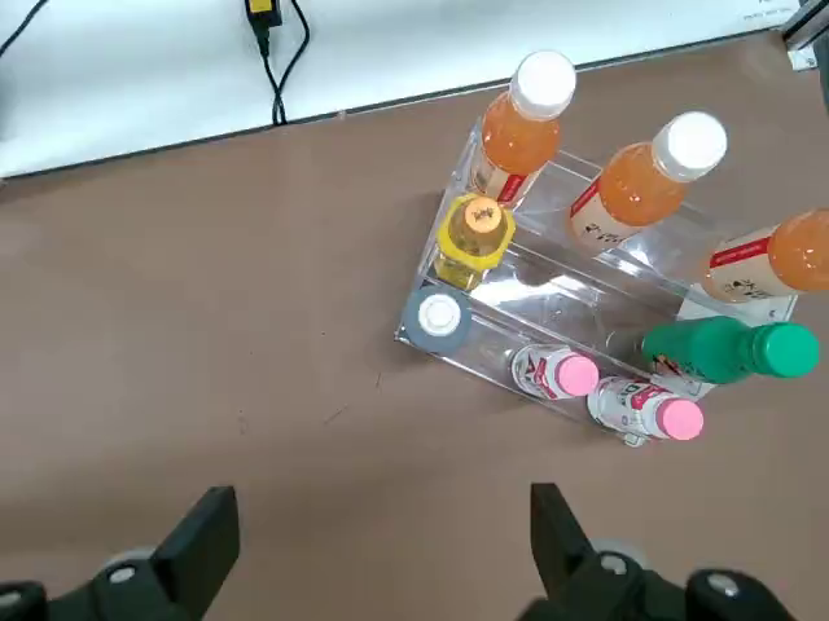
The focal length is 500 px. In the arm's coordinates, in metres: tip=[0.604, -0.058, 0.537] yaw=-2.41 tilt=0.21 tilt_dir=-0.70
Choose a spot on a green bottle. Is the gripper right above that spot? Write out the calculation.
Green bottle: at (715, 349)
Spot straight below the gripper: (423, 388)
Offset right in the image ≈ 0.272 m
Offset up in the image ≈ 0.045 m
Image right, in the arm's axes = (cos(yaw), sin(yaw)) = (cos(-2.41), sin(-2.41)) = (-0.744, -0.668)
Image up, in the arm's axes = (-sin(yaw), cos(yaw)) = (0.668, -0.744)
Move = offset right * image right + offset up * image up = 0.272 * (-0.744, -0.668) + 0.045 * (0.668, -0.744) = (-0.172, -0.215) m
New position = tip + move = (0.604, -0.058) + (-0.172, -0.215) = (0.432, -0.273) m
Length of the move = sqrt((-0.172)^2 + (-0.215)^2) = 0.275 m
Lined up (within 0.02 m)? 0.275 >= 0.02, so no
